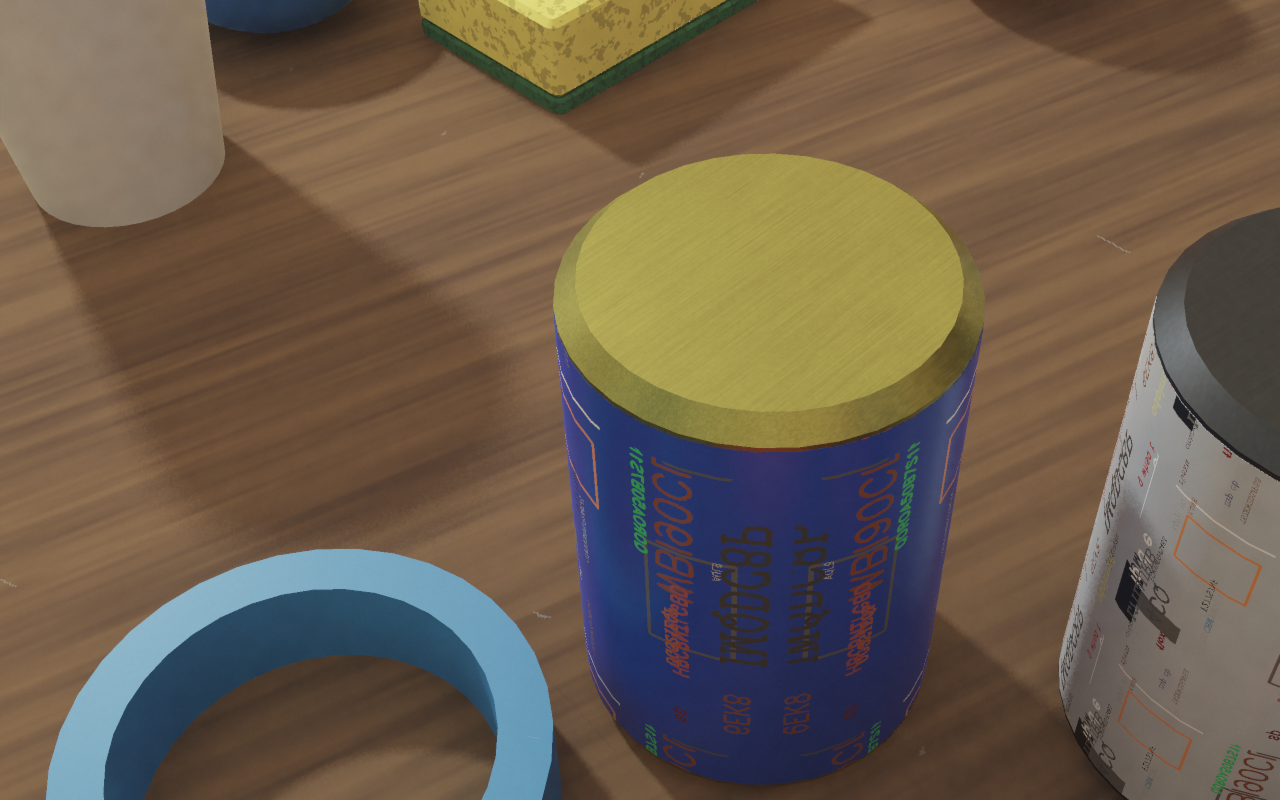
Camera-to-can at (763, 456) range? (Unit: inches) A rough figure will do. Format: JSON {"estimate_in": 10}
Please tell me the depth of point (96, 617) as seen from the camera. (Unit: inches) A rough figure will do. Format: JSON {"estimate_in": 14}
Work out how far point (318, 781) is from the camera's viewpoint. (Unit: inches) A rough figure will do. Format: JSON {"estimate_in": 13}
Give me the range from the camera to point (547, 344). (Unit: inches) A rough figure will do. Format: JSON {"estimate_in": 17}
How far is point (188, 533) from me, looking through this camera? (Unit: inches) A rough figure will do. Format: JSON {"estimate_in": 15}
